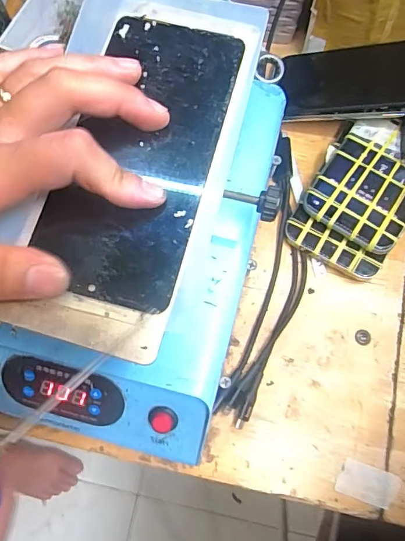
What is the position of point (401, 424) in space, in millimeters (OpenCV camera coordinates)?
(140, 108, 304)

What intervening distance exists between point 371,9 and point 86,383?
12.90 inches

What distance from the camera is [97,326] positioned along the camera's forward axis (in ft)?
0.641

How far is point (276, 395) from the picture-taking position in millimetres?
312

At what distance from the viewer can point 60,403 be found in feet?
0.856

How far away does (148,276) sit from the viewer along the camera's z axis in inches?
7.86

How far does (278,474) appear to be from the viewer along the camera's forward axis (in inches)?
11.74

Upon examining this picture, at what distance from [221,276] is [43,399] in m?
0.131

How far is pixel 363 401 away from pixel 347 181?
16.3cm

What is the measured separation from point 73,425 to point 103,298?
11.3cm

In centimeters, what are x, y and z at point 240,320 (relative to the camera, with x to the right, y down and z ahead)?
(2.9, 3.8, 32.9)

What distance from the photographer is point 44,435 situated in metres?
0.309

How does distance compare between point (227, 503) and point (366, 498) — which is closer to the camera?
point (366, 498)

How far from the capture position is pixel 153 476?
927 millimetres

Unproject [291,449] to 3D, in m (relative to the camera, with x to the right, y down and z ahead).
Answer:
(0.062, 0.125, 0.303)

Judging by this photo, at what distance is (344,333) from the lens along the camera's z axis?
1.059 feet

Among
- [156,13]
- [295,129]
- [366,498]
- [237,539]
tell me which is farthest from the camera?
[237,539]

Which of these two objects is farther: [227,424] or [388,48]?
[388,48]

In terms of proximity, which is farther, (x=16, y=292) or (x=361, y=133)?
(x=361, y=133)

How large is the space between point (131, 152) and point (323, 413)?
0.221 m

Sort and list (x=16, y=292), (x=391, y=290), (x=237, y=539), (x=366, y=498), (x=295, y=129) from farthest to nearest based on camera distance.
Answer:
(x=237, y=539), (x=295, y=129), (x=391, y=290), (x=366, y=498), (x=16, y=292)

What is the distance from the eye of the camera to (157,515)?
911 millimetres

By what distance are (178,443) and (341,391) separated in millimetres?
127
